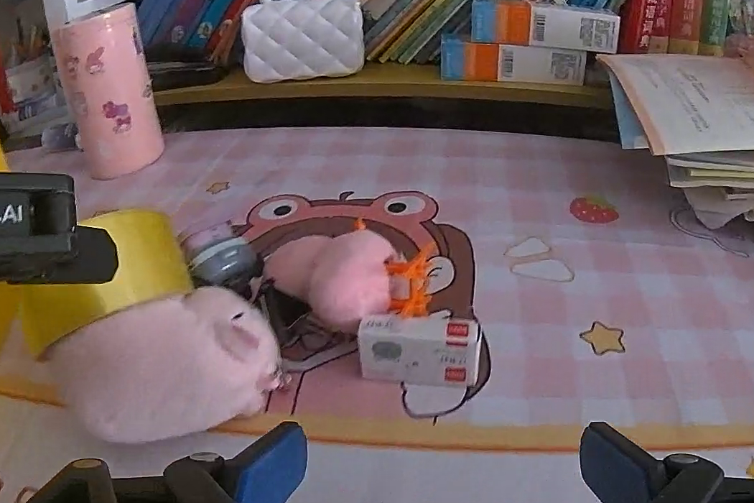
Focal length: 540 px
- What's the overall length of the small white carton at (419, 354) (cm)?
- Roughly 5.6 cm
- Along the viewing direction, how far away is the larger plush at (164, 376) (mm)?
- Roughly 200 mm
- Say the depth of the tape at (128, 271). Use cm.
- Roughly 19.9 cm
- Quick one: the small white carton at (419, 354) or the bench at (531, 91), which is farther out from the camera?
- The bench
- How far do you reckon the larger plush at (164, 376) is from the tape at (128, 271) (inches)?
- Roughly 1.8 in
